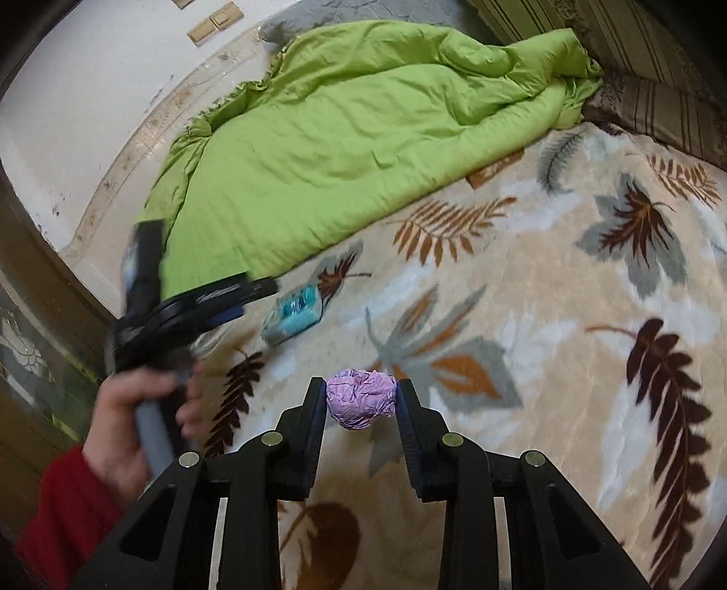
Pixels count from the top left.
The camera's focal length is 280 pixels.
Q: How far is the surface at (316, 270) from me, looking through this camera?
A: roughly 15.7 inches
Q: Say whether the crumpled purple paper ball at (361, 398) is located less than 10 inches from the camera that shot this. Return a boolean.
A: true
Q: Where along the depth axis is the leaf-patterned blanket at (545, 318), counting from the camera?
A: roughly 6.5 inches
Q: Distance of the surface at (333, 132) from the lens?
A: roughly 16.9 inches
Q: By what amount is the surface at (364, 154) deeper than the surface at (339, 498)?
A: roughly 10.0 inches
